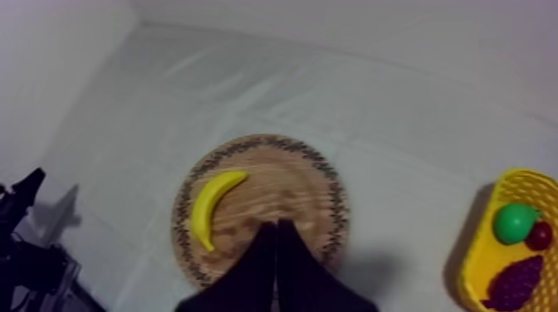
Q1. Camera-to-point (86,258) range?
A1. 0.55 metres.

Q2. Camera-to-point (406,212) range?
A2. 0.49 metres.

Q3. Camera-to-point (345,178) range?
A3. 0.53 metres.

